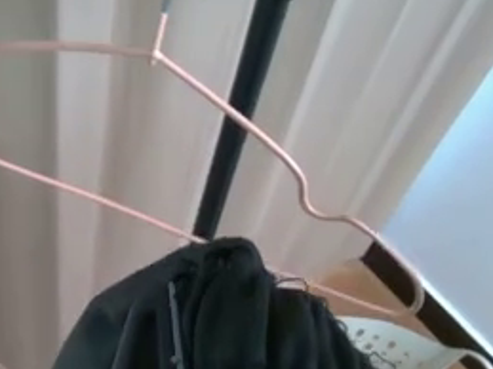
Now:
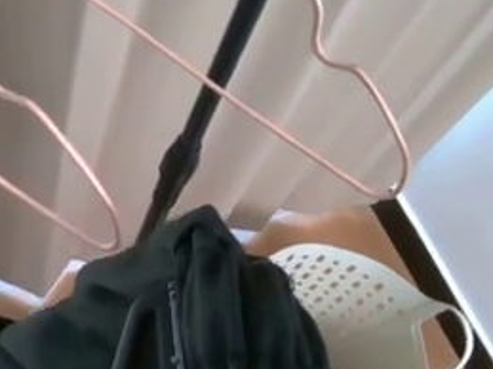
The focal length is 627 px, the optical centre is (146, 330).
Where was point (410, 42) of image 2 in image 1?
[363, 113]
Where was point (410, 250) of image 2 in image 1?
[409, 292]
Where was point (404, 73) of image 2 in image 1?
[363, 139]
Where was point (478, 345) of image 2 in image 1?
out of view
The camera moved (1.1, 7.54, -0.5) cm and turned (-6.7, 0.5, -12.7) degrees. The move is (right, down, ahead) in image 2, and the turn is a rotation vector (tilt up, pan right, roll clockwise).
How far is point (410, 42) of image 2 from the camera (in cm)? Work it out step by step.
In image 1: (363, 113)
Lens distortion: small
Without the rotation = (363, 113) rotated by (6.7, -0.5, 12.7) degrees = (419, 85)
Shift in y = 85 - 42 = 43 px
Pixels from centre = 85 - 330 = -245 px
Depth = (focal length × move down - pixels from centre × move ahead) / shift = (627 × 7.54 - (-245) × (-0.5)) / 43 = (4727.58 - 122.5) / 43 = 4605.08 / 43 = 107.1 cm
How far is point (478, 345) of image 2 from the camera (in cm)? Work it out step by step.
In image 1: out of view, so can't triangulate
Depth by eye ≈ 158.0 cm
